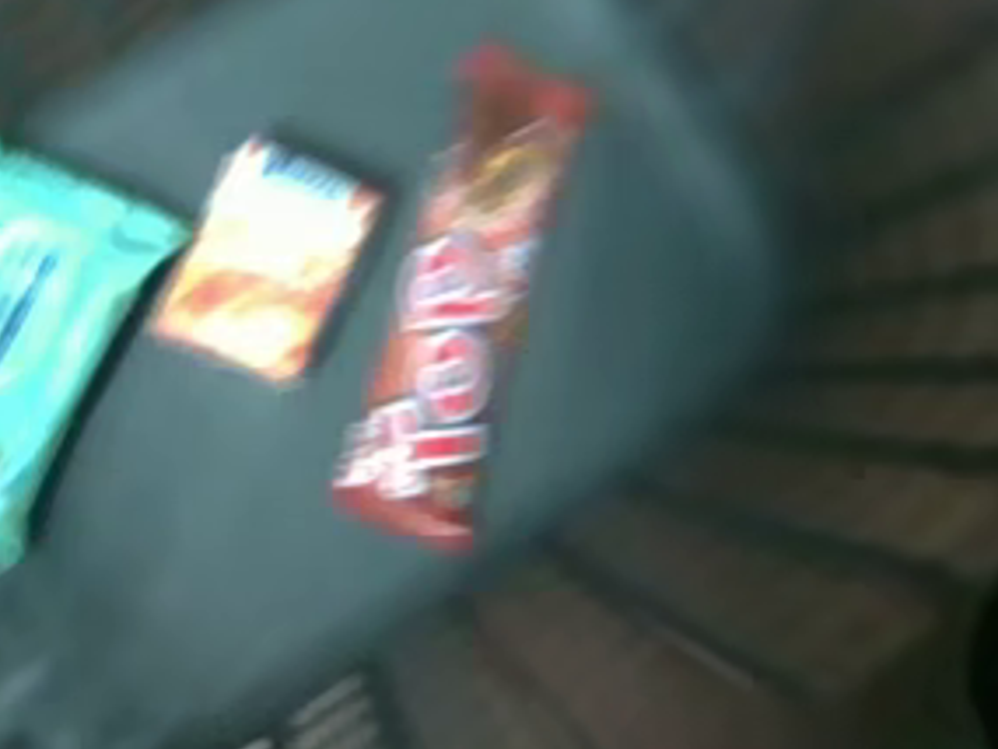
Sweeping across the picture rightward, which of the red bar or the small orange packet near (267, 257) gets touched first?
The small orange packet
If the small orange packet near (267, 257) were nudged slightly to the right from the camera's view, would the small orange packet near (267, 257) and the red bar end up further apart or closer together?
Closer together
